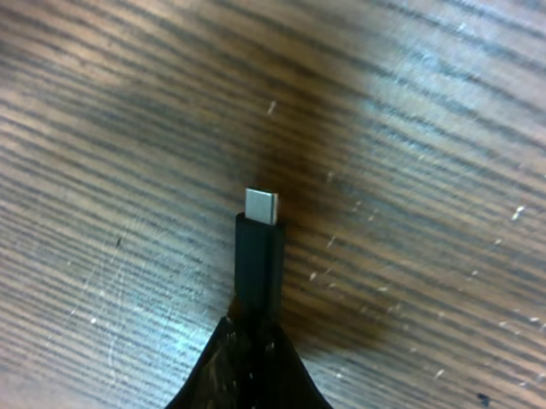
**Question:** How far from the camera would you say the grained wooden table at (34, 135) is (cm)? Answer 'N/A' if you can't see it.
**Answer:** About 8.9 centimeters.

